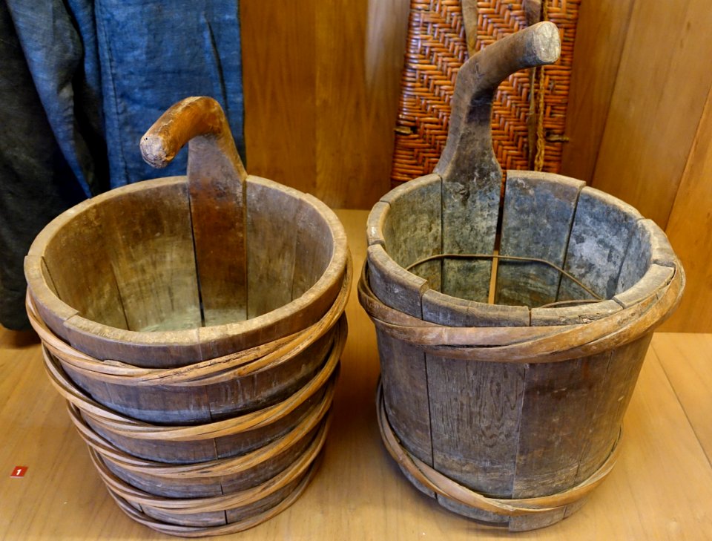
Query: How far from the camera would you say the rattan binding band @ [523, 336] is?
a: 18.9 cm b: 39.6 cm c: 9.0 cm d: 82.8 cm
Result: d
